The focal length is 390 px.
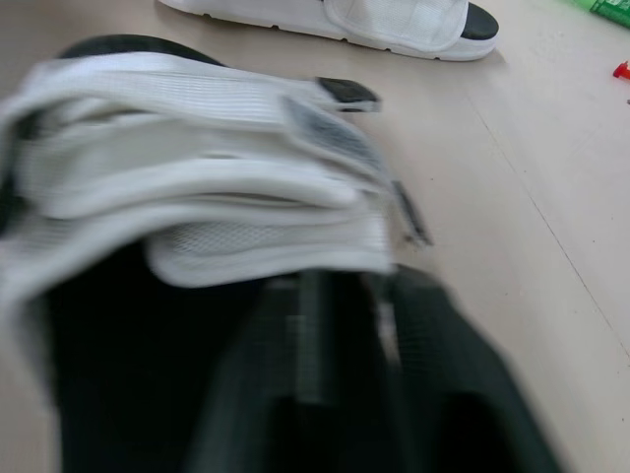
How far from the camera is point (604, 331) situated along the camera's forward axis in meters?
0.171

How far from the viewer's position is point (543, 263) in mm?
190

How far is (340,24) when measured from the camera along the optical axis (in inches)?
10.21

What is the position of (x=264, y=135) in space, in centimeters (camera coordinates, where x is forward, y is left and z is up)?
(8.8, 1.2, 2.3)

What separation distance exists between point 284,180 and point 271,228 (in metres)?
0.012

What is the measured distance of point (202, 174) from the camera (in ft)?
0.270

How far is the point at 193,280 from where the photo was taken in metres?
0.087

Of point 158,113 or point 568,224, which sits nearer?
point 158,113

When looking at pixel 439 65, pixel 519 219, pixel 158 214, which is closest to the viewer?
pixel 158 214

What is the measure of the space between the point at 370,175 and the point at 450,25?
244 millimetres

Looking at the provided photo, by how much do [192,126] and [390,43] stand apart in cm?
23.8

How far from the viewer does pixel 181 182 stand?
0.269 feet

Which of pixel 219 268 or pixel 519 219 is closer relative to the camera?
pixel 219 268

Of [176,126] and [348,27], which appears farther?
[348,27]

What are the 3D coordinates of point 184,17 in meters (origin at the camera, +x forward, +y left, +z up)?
(0.252, 0.088, 0.146)

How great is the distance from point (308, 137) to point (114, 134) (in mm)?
45

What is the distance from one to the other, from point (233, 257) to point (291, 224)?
0.015 m

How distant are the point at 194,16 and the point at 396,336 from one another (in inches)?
10.45

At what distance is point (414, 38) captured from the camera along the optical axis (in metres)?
0.280

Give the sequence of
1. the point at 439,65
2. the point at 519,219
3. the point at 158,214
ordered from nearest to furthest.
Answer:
the point at 158,214 → the point at 519,219 → the point at 439,65

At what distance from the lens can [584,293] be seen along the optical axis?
0.602 ft

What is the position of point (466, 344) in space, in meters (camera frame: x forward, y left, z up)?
(0.067, -0.026, -0.019)

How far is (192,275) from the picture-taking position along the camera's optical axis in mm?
87
